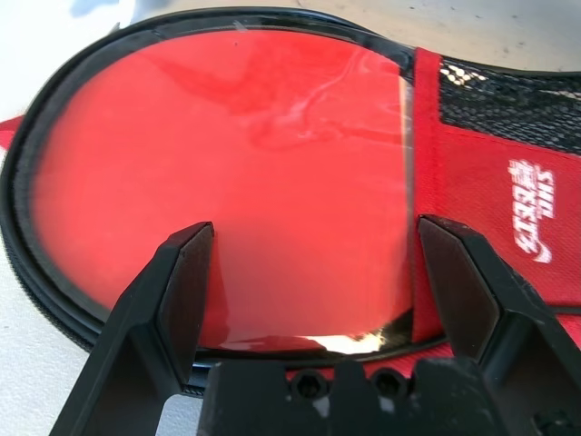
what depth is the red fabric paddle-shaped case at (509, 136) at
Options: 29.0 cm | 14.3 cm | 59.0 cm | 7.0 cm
14.3 cm
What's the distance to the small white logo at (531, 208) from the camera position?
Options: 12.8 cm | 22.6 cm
12.8 cm
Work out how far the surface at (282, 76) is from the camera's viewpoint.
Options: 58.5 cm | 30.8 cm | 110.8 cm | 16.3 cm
16.3 cm
